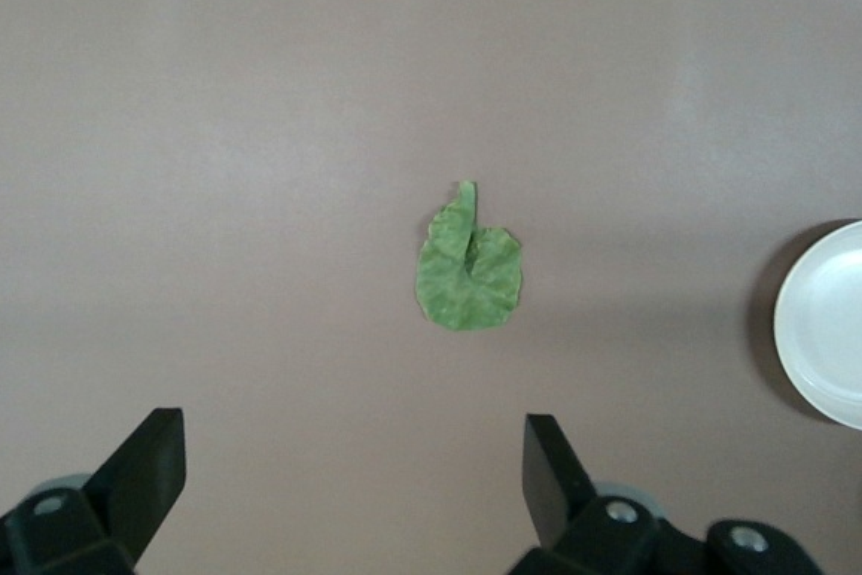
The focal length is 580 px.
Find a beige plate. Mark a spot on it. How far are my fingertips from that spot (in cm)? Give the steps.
Where the fingertips would meet: at (355, 442), depth: about 16.4 cm
Beige plate: at (821, 322), depth: about 53.7 cm
Ahead = object depth - fingertip depth = 53.7 - 16.4 = 37.3 cm
Right of the fingertips: about 41.4 cm
Down from the fingertips: about 3.0 cm
Total distance = sqrt(ahead^2 + right^2 + down^2) = sqrt(37.3^2 + 41.4^2 + 3.0^2) = 55.8 cm
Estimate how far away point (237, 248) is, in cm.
59.3
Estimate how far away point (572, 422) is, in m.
0.574
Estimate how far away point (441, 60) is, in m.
0.569
